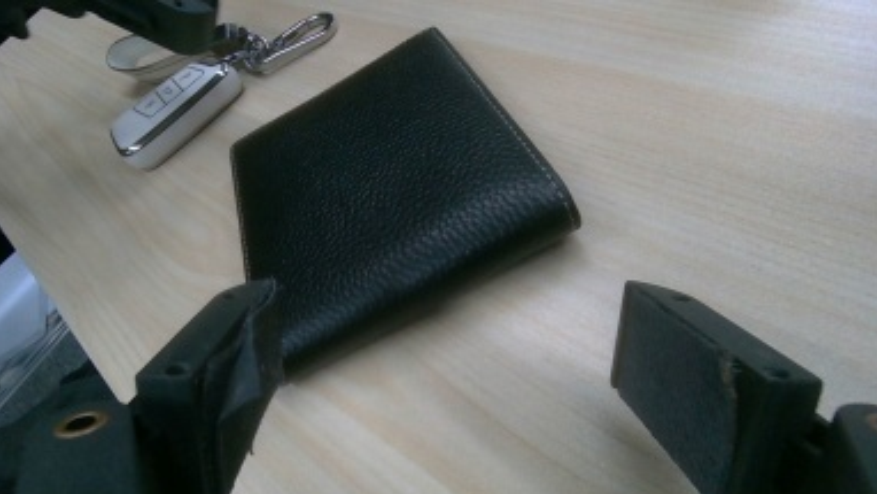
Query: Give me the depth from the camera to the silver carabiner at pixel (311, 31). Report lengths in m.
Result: 0.249 meters
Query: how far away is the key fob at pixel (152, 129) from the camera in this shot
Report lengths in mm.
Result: 229 millimeters
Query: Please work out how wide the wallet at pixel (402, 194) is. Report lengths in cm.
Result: 9.8 centimeters
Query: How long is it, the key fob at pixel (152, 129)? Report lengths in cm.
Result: 6.4 centimeters
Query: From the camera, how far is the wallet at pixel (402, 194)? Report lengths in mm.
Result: 155 millimeters
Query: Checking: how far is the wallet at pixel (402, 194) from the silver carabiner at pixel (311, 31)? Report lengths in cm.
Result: 14.3 centimeters
